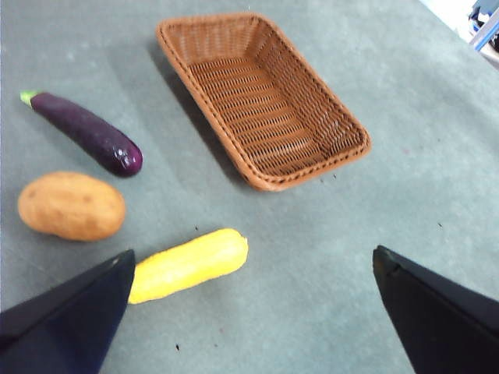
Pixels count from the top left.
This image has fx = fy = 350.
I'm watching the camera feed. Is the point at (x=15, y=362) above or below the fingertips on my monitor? Below
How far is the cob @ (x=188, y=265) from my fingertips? 216 millimeters
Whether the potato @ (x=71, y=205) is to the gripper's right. Nope
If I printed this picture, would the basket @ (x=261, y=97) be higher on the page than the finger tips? Yep
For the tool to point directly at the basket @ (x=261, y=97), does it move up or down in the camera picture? Up
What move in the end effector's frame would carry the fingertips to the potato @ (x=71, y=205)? Left 164 millimeters, down 54 millimeters, forward 177 millimeters
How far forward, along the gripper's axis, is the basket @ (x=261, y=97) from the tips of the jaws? 442 millimeters
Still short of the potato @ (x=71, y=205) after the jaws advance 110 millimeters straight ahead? Yep
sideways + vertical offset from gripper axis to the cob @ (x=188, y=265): Left 63 millimeters, down 114 millimeters
